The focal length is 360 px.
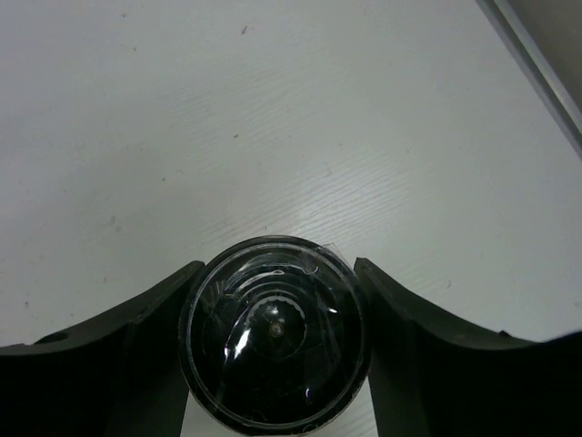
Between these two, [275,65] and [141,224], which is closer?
[141,224]

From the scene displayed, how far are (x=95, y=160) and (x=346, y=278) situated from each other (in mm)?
227

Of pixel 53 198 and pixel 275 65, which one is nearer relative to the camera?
pixel 53 198

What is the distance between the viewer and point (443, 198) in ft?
0.857

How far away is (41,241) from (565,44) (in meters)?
0.439

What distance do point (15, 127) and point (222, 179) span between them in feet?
0.520

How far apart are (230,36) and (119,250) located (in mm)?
184

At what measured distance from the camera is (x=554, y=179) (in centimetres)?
26.8

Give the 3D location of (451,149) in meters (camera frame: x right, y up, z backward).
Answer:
(0.120, 0.054, -0.269)

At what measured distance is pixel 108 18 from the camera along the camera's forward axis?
0.281m

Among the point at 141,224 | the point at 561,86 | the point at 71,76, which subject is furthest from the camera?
the point at 561,86

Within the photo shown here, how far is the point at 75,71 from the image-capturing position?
0.887 feet

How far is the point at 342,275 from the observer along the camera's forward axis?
0.109 metres

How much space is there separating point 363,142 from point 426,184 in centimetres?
5.6

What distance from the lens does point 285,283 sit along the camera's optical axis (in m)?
0.106

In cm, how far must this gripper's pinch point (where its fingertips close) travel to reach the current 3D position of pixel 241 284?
4.4

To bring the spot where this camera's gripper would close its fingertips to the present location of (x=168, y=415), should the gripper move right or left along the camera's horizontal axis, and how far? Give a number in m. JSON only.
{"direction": "left", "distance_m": 0.018}

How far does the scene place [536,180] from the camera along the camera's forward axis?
267 mm

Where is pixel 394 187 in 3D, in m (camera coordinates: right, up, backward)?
(0.074, 0.025, -0.261)

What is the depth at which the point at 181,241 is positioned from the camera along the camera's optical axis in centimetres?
24.8

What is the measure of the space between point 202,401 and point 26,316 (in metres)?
0.214

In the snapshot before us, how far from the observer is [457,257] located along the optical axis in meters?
0.253

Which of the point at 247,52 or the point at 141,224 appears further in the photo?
the point at 247,52

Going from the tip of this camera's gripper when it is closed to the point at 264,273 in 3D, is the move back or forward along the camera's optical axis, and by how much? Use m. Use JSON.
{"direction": "back", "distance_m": 0.042}

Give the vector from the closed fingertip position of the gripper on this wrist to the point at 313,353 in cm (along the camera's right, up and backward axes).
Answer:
(1.1, -1.8, 4.8)

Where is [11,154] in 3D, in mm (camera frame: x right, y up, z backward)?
(-204, 49, -256)

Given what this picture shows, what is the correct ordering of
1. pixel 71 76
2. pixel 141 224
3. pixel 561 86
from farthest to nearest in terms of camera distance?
pixel 561 86 → pixel 71 76 → pixel 141 224
